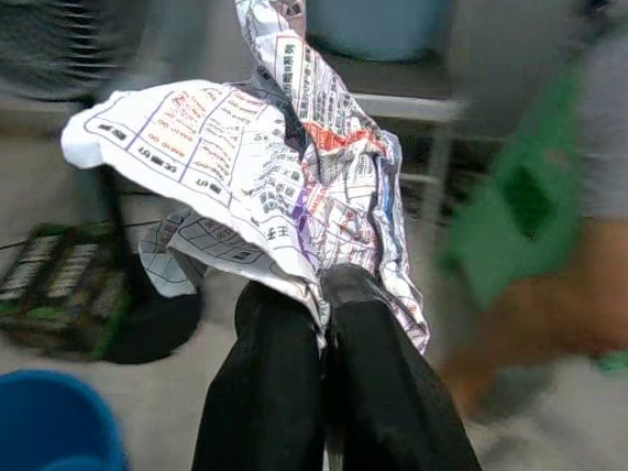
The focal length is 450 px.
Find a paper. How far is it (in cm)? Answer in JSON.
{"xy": [284, 173], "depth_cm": 9.9}
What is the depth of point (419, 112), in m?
0.882
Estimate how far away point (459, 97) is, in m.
0.885
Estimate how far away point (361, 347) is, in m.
0.065
